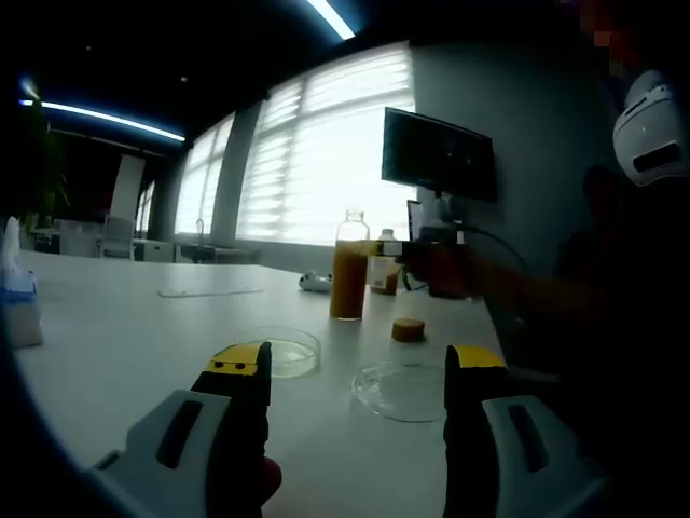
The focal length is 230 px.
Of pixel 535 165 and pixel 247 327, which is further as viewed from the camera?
pixel 535 165

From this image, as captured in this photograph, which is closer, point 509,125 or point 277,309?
point 277,309

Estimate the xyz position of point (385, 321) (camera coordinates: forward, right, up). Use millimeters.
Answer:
(445, 68, -141)

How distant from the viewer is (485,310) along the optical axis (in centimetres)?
54.6

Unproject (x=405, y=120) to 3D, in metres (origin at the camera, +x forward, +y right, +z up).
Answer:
(0.920, 0.252, 0.609)

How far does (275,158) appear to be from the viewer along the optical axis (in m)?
1.995

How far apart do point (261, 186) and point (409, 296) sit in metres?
1.879

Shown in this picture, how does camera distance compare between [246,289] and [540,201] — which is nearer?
[246,289]

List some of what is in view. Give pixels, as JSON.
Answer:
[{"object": "table", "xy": [129, 324]}]

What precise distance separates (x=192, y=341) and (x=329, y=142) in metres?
1.767

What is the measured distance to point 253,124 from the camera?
2.262m

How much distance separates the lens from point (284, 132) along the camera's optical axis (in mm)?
1978

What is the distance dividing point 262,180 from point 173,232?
2.699 m

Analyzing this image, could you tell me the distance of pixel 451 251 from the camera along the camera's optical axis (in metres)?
0.345

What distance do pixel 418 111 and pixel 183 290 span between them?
5.306ft

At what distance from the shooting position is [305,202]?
176.2 centimetres

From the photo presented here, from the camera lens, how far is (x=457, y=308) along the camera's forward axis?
578mm

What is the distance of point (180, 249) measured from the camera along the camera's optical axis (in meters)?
2.066
